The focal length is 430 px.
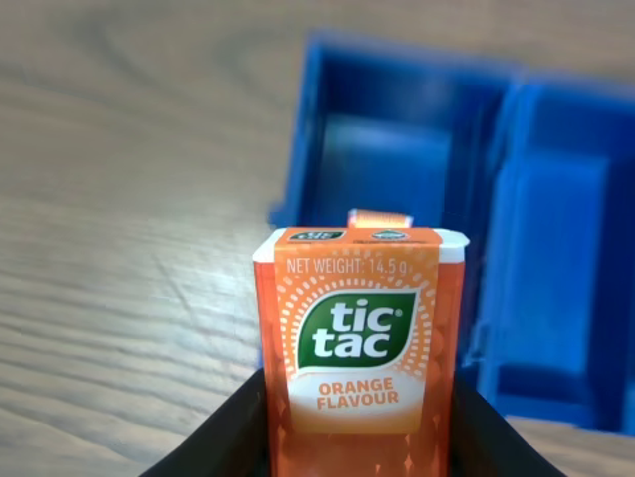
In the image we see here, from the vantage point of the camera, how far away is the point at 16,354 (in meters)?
0.259

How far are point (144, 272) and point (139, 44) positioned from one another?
13.9cm

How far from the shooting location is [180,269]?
0.261 meters

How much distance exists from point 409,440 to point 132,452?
233mm

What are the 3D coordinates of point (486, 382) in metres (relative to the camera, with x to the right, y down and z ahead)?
(0.069, 0.059, 0.170)

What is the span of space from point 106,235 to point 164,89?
0.310 ft

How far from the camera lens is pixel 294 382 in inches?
2.95

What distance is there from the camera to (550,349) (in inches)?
9.87

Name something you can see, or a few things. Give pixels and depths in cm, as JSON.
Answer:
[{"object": "orange candy box", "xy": [363, 351], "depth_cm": 7.2}, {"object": "blue three-compartment tray", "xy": [598, 265], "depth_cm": 24.9}]

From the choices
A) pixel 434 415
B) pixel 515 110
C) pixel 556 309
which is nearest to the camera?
pixel 434 415

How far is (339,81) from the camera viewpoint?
21.6 cm

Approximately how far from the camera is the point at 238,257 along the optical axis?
0.858 ft

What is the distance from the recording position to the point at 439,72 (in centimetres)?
18.8

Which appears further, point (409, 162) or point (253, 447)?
point (409, 162)

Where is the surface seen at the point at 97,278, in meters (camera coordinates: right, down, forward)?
(-0.128, 0.024, 0.261)

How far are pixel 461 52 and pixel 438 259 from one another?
0.244m

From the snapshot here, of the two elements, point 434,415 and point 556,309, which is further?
point 556,309

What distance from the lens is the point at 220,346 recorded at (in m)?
0.258
